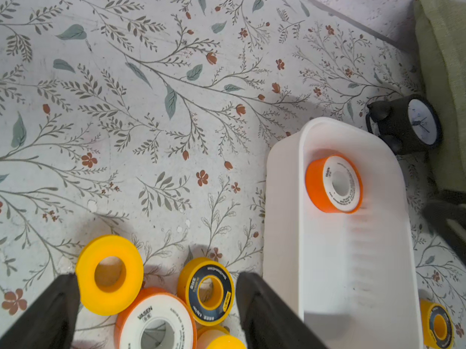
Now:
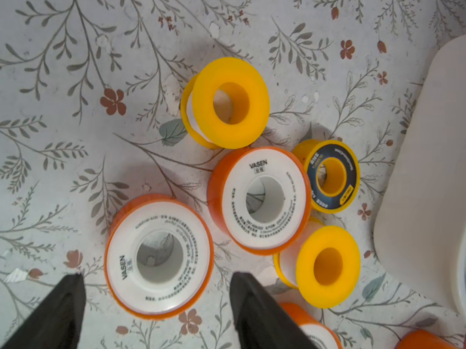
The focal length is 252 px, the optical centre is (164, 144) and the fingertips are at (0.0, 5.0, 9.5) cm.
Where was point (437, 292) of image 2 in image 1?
out of view
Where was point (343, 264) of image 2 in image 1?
out of view
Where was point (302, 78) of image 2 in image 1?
[173, 214]
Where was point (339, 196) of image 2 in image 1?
[221, 305]
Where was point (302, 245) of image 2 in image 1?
out of view
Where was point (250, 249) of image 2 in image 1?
out of view
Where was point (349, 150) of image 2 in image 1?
[219, 265]
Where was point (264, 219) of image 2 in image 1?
out of view
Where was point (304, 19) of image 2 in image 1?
[163, 169]
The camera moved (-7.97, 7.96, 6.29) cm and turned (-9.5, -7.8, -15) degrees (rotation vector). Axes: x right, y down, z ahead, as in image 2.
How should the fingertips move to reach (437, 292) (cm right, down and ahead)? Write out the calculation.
Match in image 1: out of view, so can't triangulate
Depth by eye ≈ 16.9 cm
Right of the camera ≈ 18.4 cm
Down from the camera ≈ 9.3 cm
Offset = (right, down, depth) - fingertips = (18.4, 9.3, 16.9) - (0.0, 5.0, 9.5) = (18.4, 4.3, 7.4) cm
Is that point where the fingertips would close? no
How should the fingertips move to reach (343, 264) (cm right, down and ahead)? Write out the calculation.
Match in image 1: out of view, so can't triangulate
Depth by eye ≈ 19.2 cm
Right of the camera ≈ 13.8 cm
Down from the camera ≈ 8.6 cm
Offset = (right, down, depth) - fingertips = (13.8, 8.6, 19.2) - (0.0, 5.0, 9.5) = (13.8, 3.6, 9.7) cm
Is that point where the fingertips would close? no
